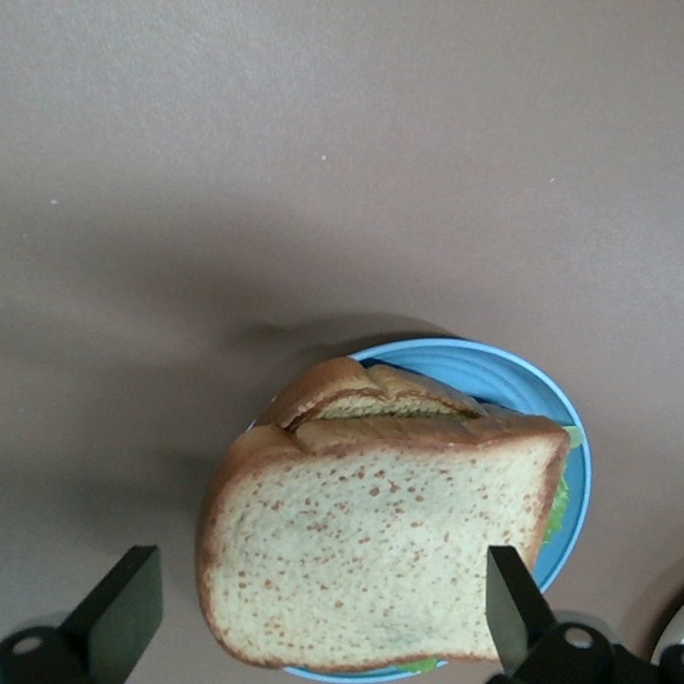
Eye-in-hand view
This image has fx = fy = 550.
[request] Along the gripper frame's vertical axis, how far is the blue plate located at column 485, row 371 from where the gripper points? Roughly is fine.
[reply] 4 cm up
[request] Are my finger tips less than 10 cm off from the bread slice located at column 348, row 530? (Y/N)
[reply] Y
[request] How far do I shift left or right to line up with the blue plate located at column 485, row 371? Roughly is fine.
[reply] 7 cm to the right
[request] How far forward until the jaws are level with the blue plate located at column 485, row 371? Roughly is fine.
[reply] ~10 cm
